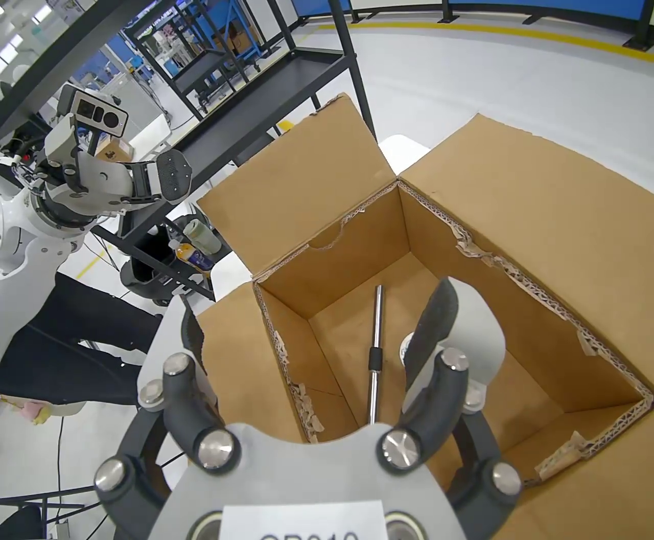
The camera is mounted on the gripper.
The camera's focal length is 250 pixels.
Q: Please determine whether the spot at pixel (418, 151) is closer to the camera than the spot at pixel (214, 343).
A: no
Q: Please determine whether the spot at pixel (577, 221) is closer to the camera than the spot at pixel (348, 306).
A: yes
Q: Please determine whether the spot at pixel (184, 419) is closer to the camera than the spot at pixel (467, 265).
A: yes
